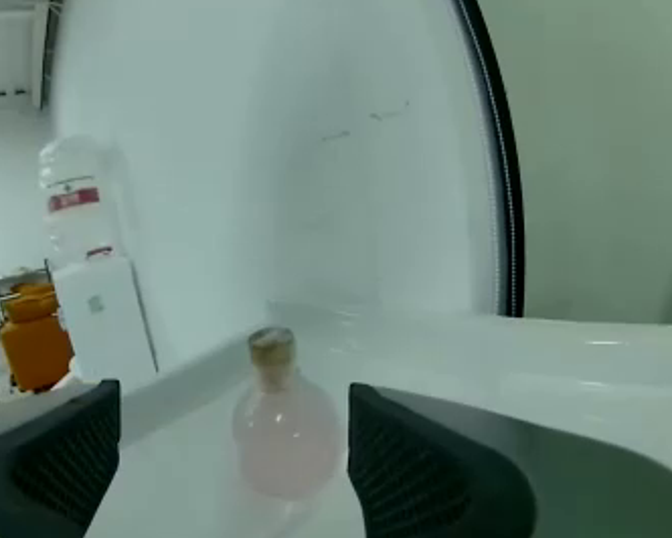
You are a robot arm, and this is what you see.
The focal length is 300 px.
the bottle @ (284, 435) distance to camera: 18.5 centimetres
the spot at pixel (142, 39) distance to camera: 53.9 centimetres
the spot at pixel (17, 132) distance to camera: 213.1 centimetres
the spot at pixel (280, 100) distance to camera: 36.2 centimetres
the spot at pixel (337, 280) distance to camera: 39.2 centimetres
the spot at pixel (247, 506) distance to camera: 17.7 centimetres
